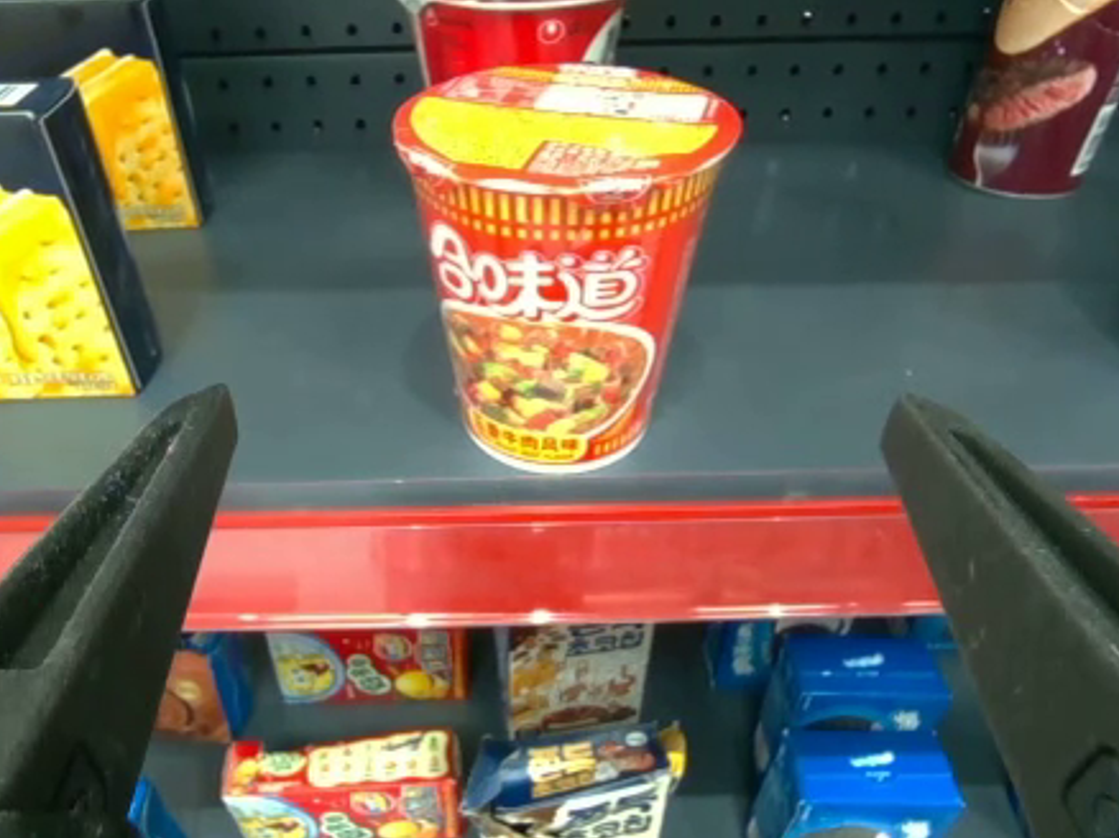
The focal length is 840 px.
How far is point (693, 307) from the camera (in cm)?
32.4
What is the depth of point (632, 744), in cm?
45.0
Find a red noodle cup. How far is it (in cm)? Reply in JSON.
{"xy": [563, 157], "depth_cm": 19.9}
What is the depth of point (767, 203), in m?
0.398
